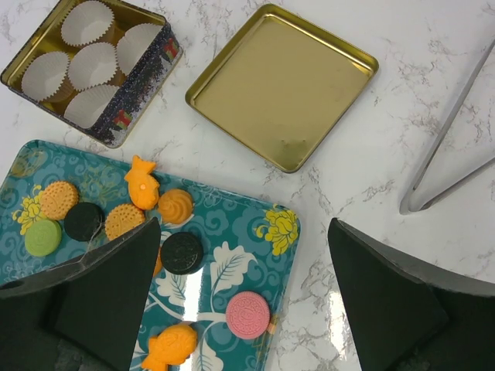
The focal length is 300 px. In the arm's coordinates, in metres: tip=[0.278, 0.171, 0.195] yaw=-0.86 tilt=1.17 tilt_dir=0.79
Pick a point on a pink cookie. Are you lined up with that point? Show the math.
Pink cookie: pixel (247, 314)
Going straight down, the gripper lands at: (274, 255)
Gap right in the picture: about -0.028 m
Gap up in the picture: about -0.057 m
Picture right, in the arm's axes = (cos(yaw), sin(yaw)) = (cos(-0.86), sin(-0.86)) = (0.652, -0.758)
Picture up, in the arm's axes = (-sin(yaw), cos(yaw)) = (0.758, 0.652)
Move = gap right * picture right + gap up * picture up = -0.028 * (0.652, -0.758) + (-0.057) * (0.758, 0.652) = (-0.061, -0.016) m
Target = tip + move = (0.278, 0.171) + (-0.061, -0.016) = (0.217, 0.155) m
Length of the move = sqrt((-0.061)^2 + (-0.016)^2) = 0.063 m
Lined up (within 0.02 m)? 0.063 >= 0.02, so no
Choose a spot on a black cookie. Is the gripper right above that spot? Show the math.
Black cookie: pixel (182, 252)
Going straight down, the gripper lands at: (274, 255)
Gap right in the picture: about -0.095 m
Gap up in the picture: about 0.004 m
Picture right, in the arm's axes = (cos(yaw), sin(yaw)) = (cos(-0.86), sin(-0.86)) = (0.652, -0.758)
Picture up, in the arm's axes = (-sin(yaw), cos(yaw)) = (0.758, 0.652)
Move = gap right * picture right + gap up * picture up = -0.095 * (0.652, -0.758) + 0.004 * (0.758, 0.652) = (-0.059, 0.075) m
Target = tip + move = (0.278, 0.171) + (-0.059, 0.075) = (0.219, 0.246) m
Length of the move = sqrt((-0.059)^2 + 0.075^2) = 0.095 m
Lined up (within 0.02 m)? 0.095 >= 0.02, so no
